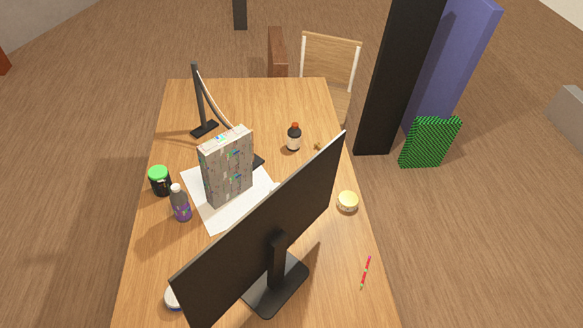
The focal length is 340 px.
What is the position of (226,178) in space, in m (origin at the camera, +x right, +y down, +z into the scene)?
(-0.230, 0.052, 1.221)

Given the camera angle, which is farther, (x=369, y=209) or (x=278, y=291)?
(x=369, y=209)

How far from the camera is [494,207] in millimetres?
2492

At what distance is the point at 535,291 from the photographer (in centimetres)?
207.0

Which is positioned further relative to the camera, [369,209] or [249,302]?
[369,209]

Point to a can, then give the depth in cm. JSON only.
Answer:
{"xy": [347, 200], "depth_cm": 131.3}

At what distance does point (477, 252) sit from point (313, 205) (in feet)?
5.582

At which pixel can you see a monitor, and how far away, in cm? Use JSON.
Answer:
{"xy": [259, 248], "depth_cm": 87.9}

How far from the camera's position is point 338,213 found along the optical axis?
1.312 metres

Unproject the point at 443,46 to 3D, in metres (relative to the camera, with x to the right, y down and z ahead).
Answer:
(1.032, -0.798, 2.336)

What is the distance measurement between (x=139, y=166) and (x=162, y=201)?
1.408 m

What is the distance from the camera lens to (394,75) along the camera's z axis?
2.225m

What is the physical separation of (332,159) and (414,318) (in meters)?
1.415

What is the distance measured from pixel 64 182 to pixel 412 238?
2425mm

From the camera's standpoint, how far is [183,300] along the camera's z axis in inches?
27.52

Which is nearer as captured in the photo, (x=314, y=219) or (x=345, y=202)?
(x=314, y=219)

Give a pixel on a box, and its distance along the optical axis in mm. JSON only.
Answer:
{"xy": [226, 165], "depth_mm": 1177}

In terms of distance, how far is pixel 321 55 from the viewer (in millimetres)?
2432

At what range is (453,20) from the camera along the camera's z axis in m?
2.208

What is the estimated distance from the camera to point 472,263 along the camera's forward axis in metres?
2.175

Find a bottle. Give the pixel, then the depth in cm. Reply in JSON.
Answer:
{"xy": [180, 204], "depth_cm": 116.4}
